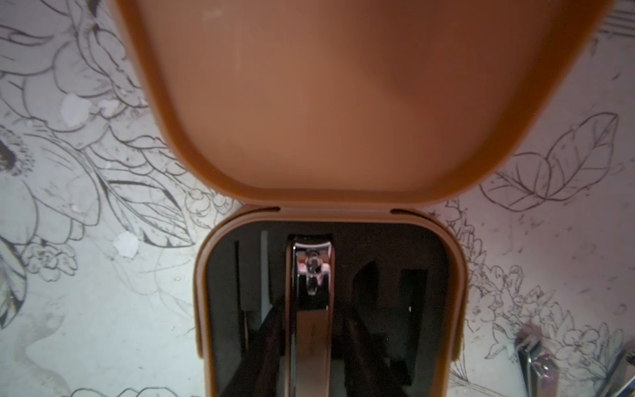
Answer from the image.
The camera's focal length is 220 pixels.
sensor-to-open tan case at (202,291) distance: 8.6 cm.
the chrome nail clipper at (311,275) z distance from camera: 8.4 cm.
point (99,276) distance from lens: 10.6 cm.
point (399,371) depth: 10.3 cm.
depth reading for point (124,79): 9.2 cm.
